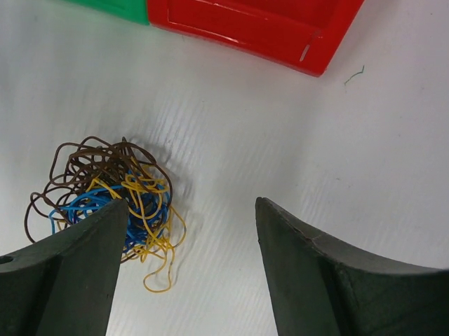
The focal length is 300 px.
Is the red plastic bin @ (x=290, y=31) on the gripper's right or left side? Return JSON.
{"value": "right"}

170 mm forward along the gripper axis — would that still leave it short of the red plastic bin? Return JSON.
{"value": false}

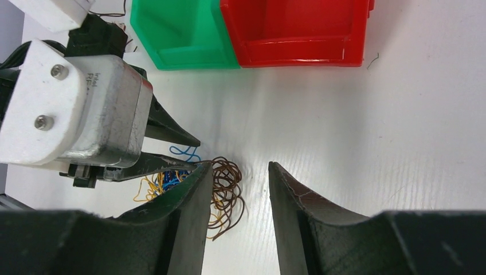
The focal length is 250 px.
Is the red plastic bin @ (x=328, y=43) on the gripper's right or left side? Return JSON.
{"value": "right"}

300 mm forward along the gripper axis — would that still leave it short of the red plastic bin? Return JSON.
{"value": false}

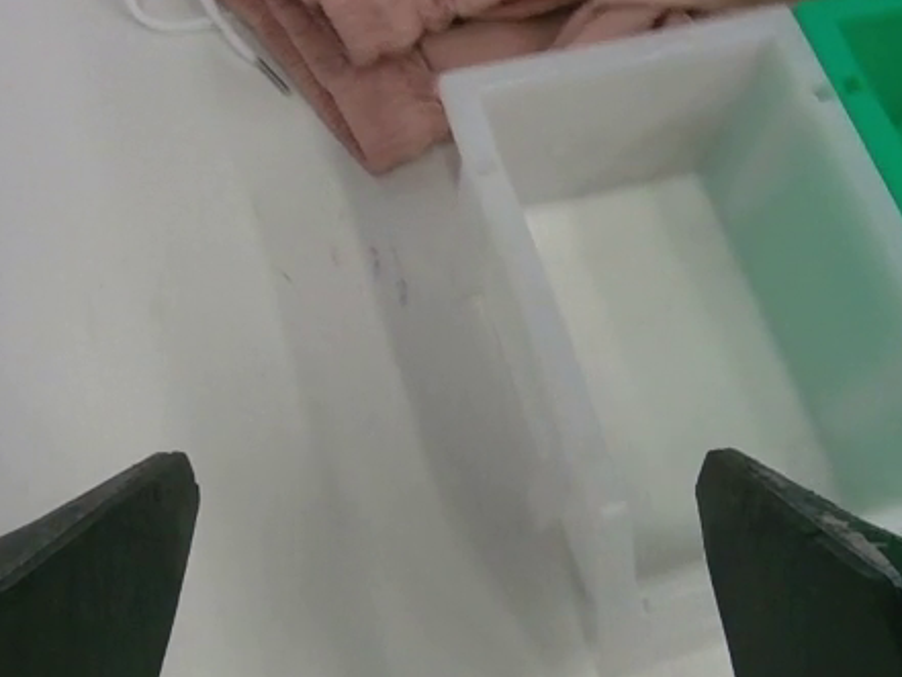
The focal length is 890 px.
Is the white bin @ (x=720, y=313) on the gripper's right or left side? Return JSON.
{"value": "right"}

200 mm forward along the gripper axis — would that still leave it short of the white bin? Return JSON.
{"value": false}

